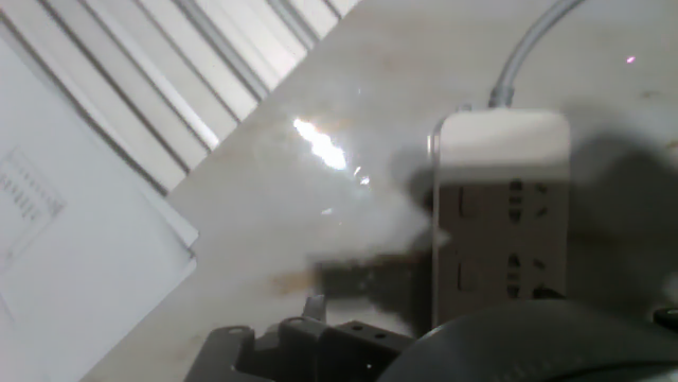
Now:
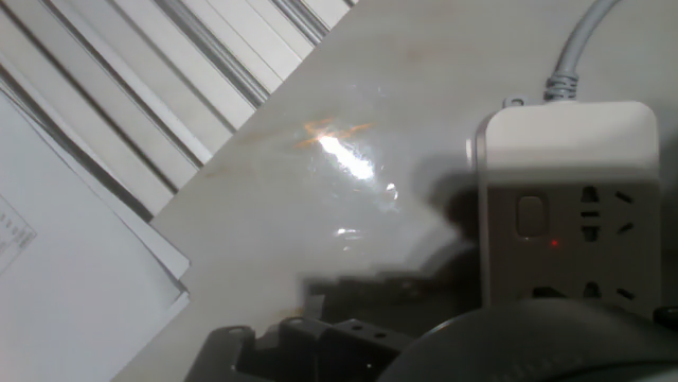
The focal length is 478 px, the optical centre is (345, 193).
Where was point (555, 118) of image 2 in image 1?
[494, 125]
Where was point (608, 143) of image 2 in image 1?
[533, 147]
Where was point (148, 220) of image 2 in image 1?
[164, 195]
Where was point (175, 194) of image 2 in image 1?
[187, 174]
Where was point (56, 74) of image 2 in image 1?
[86, 66]
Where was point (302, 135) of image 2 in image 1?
[295, 127]
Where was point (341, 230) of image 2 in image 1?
[324, 206]
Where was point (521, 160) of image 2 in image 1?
[467, 157]
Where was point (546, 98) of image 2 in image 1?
[489, 105]
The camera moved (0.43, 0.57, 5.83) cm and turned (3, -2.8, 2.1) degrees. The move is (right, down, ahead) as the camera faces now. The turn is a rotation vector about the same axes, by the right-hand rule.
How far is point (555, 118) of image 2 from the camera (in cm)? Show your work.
Same point in image 1: (494, 125)
Lens distortion: small
With the camera's turn undone = (494, 125) rotated by (-3, 2.8, -2.1) degrees = (517, 144)
Disparity in x = 517 - 555 = -38 px
Pixels from centre = 517 - 345 = 172 px
Depth = (focal length * move right - pixels from centre * move ahead) / disparity = (478 * 0.43 - 172 * 5.83) / (-38) = (205.54 - 1002.76) / (-38) = -797.22 / (-38) = 21.0 cm
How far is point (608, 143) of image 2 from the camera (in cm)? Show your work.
Same point in image 1: (533, 147)
Lens distortion: small
With the camera's turn undone = (533, 147) rotated by (-3, 2.8, -2.1) degrees = (558, 164)
Disparity in x = 558 - 608 = -50 px
Pixels from centre = 558 - 345 = 213 px
Depth = (focal length * move right - pixels from centre * move ahead) / disparity = (478 * 0.43 - 213 * 5.83) / (-50) = (205.54 - 1241.79) / (-50) = -1036.25 / (-50) = 20.7 cm
